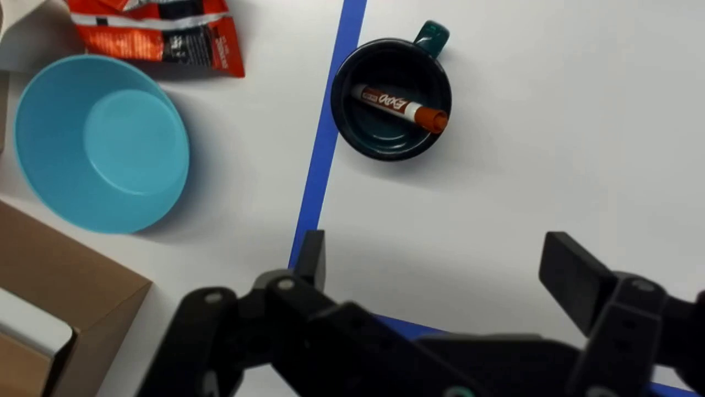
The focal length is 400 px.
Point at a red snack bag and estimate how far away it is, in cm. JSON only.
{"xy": [193, 47], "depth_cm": 39.4}
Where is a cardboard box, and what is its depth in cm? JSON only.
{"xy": [66, 259], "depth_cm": 45.0}
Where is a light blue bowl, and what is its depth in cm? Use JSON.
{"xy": [54, 155], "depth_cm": 43.4}
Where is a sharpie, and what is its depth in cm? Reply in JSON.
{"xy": [394, 103], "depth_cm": 36.0}
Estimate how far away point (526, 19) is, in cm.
40.5
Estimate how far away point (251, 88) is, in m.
0.435
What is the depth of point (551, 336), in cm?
48.3
